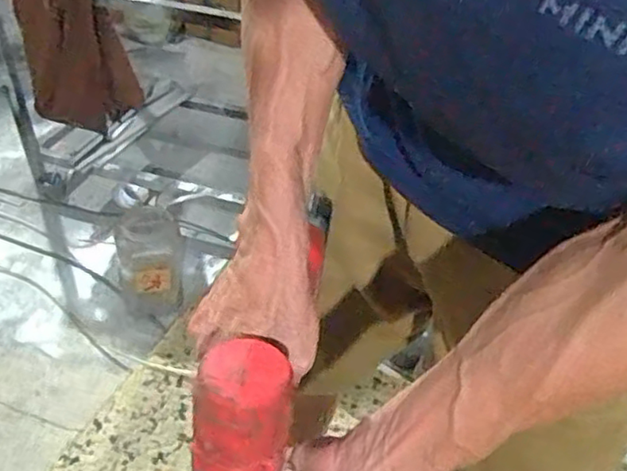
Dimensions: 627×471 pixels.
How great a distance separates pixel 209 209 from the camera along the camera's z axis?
184.6 centimetres

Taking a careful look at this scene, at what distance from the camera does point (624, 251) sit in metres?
0.316

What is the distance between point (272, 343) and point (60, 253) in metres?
1.471

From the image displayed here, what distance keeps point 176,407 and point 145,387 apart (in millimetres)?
87

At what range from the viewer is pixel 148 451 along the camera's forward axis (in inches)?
47.64

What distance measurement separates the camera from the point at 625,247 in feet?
1.039

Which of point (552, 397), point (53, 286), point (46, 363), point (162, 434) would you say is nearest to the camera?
point (552, 397)

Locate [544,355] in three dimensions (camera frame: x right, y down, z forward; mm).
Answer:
(122, 63, 331)

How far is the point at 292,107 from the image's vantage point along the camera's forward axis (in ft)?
1.289

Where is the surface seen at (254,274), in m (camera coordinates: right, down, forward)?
(-0.038, 0.025, 0.409)

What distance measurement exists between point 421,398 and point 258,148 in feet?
0.610

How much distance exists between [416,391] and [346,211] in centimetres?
24.5

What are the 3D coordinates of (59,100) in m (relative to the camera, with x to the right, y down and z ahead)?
(-0.587, -0.308, 1.497)

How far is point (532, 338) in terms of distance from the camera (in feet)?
1.113

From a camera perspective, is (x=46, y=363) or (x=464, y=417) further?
(x=46, y=363)

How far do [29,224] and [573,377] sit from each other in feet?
5.671

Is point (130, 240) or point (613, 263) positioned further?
point (130, 240)

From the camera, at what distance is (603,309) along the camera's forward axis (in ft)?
1.023

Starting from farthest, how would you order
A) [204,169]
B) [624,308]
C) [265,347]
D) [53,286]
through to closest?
[204,169] → [53,286] → [265,347] → [624,308]

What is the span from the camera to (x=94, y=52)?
1.474 meters

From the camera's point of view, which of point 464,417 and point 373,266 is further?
point 373,266

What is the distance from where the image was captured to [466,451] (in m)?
0.372

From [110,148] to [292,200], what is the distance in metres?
1.538
